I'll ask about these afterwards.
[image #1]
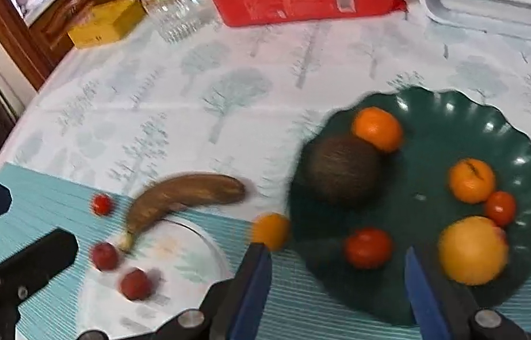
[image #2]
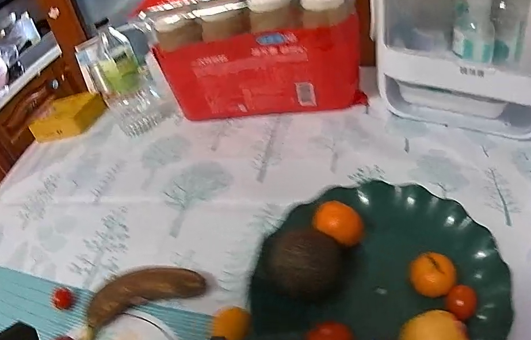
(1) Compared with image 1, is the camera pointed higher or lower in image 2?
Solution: higher
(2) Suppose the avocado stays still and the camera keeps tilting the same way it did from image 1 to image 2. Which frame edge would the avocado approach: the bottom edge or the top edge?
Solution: the bottom edge
